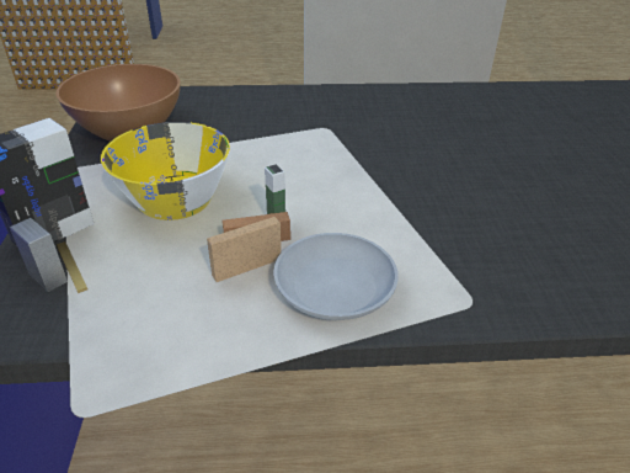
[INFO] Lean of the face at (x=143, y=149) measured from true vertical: 23 deg
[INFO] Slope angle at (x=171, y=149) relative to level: 66 deg
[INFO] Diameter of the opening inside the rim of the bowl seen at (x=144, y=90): 6in
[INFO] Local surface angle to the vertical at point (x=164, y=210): 26 deg
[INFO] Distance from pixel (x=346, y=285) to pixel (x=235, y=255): 4in
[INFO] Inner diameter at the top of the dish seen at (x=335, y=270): 4in
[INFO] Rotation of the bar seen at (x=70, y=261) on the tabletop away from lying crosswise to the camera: 57 deg
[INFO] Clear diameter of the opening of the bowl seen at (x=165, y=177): 5in
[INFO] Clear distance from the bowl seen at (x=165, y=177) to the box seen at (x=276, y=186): 2in
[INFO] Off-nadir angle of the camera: 52 deg
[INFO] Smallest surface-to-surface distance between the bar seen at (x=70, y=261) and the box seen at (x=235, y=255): 5in
